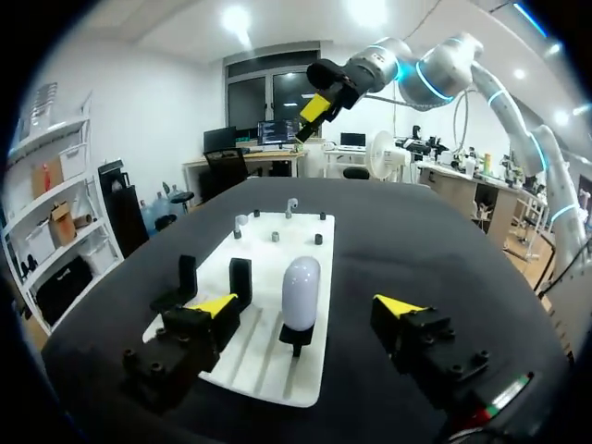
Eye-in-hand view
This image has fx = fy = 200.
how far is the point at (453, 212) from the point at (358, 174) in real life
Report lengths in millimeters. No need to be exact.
1598 millimetres
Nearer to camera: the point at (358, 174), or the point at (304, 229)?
the point at (304, 229)
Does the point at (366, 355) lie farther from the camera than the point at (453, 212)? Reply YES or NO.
NO
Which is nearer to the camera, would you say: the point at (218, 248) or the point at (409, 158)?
the point at (218, 248)
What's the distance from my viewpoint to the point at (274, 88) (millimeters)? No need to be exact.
2456 millimetres
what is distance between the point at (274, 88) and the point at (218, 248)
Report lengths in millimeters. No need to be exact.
3120 millimetres
